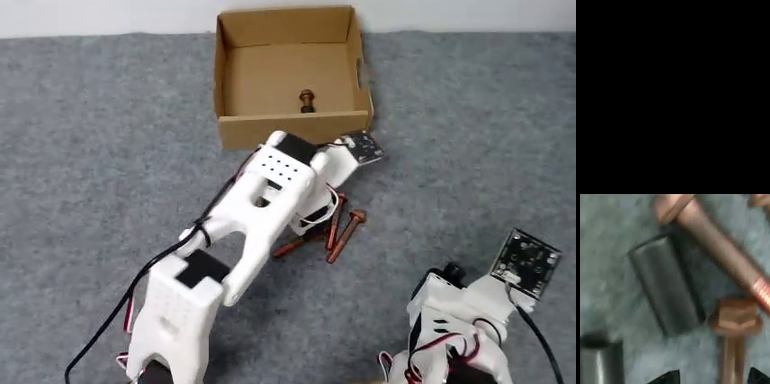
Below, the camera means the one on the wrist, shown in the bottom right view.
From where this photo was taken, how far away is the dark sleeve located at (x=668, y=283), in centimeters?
11.5 centimeters from the camera.
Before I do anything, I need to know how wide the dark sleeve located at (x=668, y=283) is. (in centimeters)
About 1.7 centimeters, judging by the image.
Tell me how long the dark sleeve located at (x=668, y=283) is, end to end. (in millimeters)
Somewhere around 35 millimeters.
